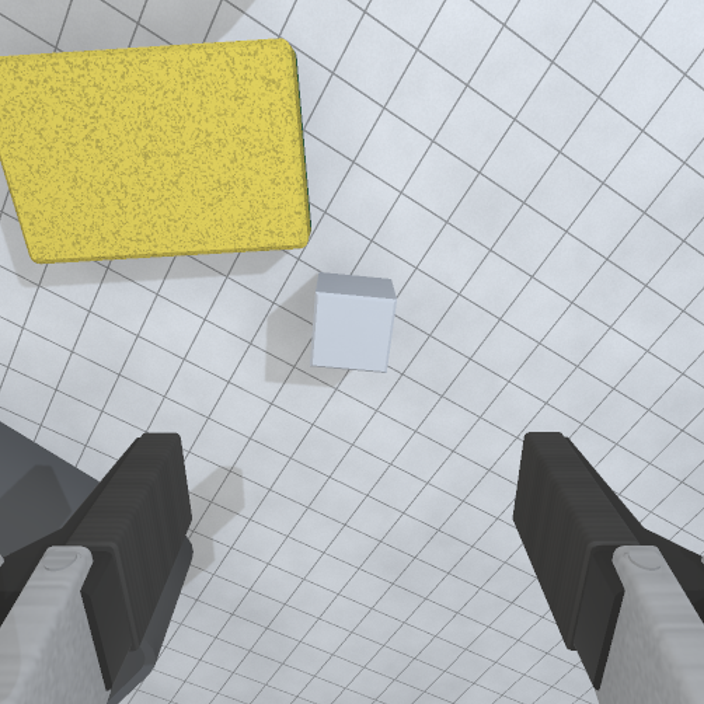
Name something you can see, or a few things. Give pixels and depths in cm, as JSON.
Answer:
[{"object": "sponge", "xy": [152, 149], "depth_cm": 19.3}, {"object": "block", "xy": [352, 323], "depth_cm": 21.3}]

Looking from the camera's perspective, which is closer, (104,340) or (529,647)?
(104,340)

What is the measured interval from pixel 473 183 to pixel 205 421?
0.165m

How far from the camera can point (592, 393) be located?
26.2 cm

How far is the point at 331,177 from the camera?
0.222 metres

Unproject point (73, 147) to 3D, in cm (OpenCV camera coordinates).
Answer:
(-9.8, -7.2, 19.2)

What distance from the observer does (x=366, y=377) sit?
258 millimetres

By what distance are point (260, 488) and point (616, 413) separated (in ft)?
0.604

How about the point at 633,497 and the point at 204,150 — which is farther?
the point at 633,497

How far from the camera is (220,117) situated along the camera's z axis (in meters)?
0.189

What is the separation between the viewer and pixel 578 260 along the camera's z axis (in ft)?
0.777

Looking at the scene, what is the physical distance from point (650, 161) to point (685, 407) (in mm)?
121

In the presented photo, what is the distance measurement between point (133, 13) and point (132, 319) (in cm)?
11.9

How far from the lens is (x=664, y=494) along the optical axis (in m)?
0.287

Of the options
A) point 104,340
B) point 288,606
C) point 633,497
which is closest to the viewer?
point 104,340

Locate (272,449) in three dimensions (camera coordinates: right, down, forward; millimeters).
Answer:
(-40, 49, 273)

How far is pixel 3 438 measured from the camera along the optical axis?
10.21 inches

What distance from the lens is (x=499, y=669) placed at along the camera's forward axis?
339 mm
